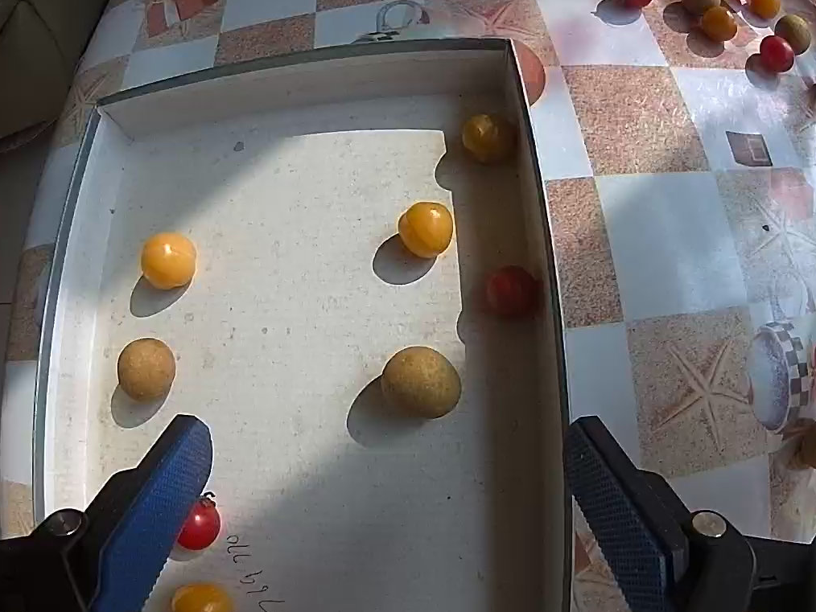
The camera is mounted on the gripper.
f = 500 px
**Is the breadth of the big tan fruit near (420,381) smaller than 10 millimetres?
[A] Yes [B] No**
B

**What's the z-distance of the shallow white tray near (535,235) from the camera?
[A] 279 millimetres [B] 179 millimetres**
B

